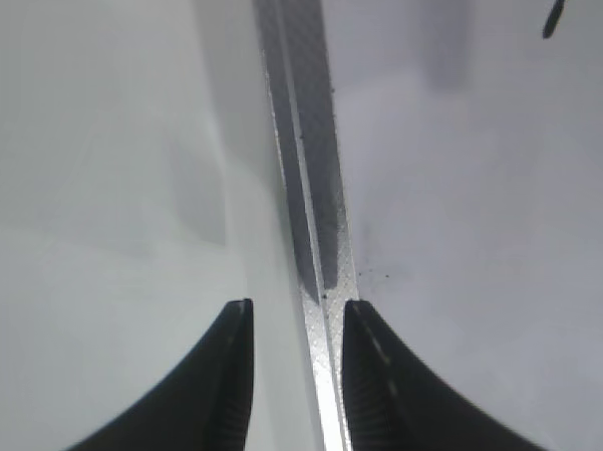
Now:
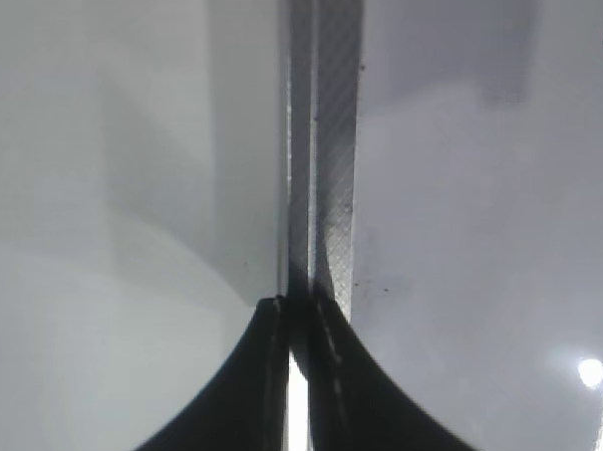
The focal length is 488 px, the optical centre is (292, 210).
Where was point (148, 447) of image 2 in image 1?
on the gripper
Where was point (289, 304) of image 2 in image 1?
on the gripper
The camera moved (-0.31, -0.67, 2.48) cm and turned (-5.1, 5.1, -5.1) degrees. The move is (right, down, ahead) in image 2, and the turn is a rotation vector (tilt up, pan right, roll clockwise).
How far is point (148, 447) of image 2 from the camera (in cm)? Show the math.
In image 1: it moves with the camera, so can't triangulate
Estimated depth ≈ 6.3 cm
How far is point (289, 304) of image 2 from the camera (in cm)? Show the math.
In image 1: it moves with the camera, so can't triangulate
Estimated depth ≈ 11.2 cm
